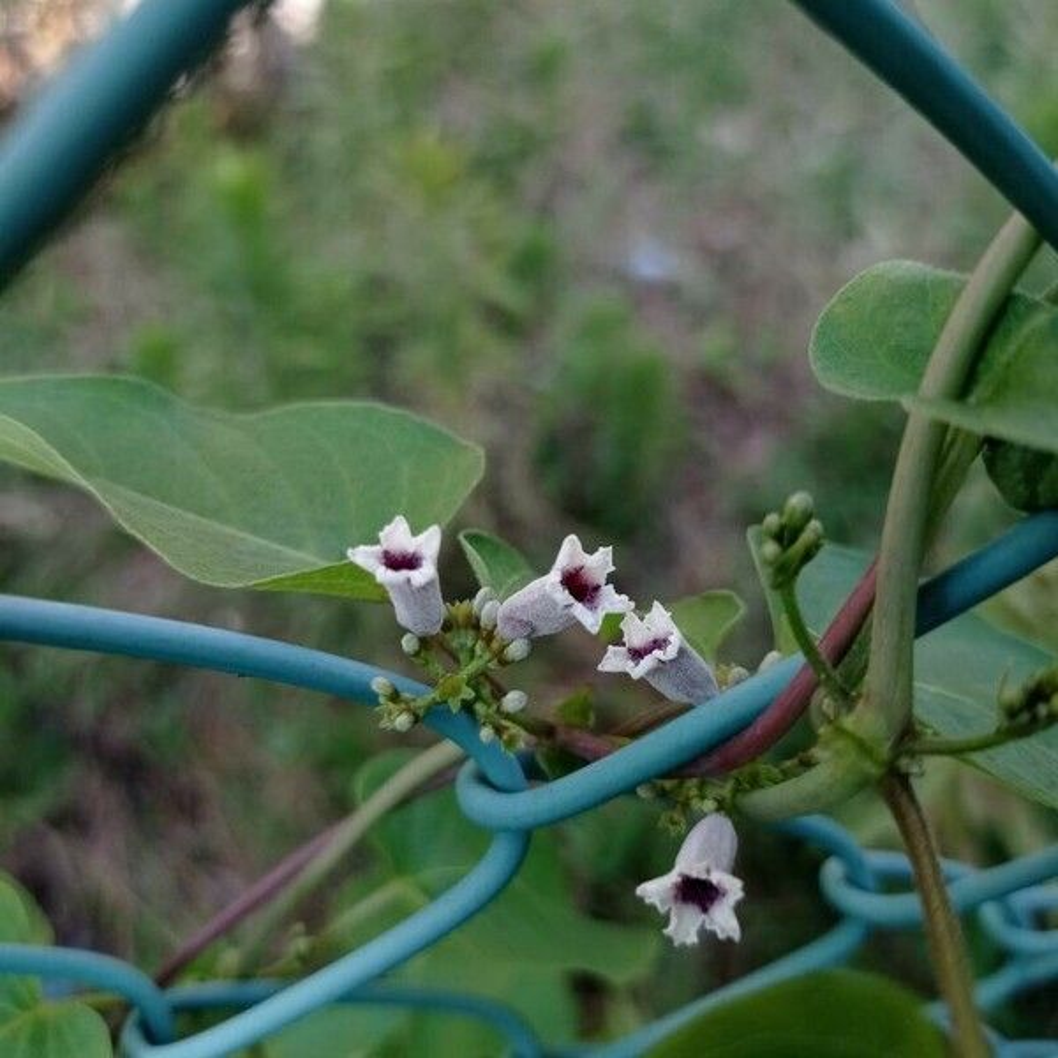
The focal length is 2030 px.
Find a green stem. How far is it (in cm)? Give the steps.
Location: (917, 484)
Edges: (864, 732), (1013, 219)
Size in pixels = √((1013 - 864)² + (732 - 219)²) = 534 px
Real size ≈ 4.0 cm
Distance from the camera = focal length × real size / size in pixels = 2030 × 4.0 / 534 = 15.2 cm
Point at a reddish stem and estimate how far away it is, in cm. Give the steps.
Location: (792, 690)
Edges: (715, 774), (877, 561)
Size in pixels = √((877 - 715)² + (774 - 561)²) = 268 px
Real size ≈ 2.1 cm
Distance from the camera = focal length × real size / size in pixels = 2030 × 2.1 / 268 = 15.9 cm
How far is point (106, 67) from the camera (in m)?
0.108
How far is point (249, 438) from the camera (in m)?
0.193
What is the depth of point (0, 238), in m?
0.112
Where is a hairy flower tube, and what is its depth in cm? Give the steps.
Location: (565, 595)
Edges: (498, 628), (612, 570)
Size in pixels = √((612 - 498)² + (628 - 570)²) = 128 px
Real size ≈ 1.1 cm
Distance from the camera = focal length × real size / size in pixels = 2030 × 1.1 / 128 = 17.4 cm
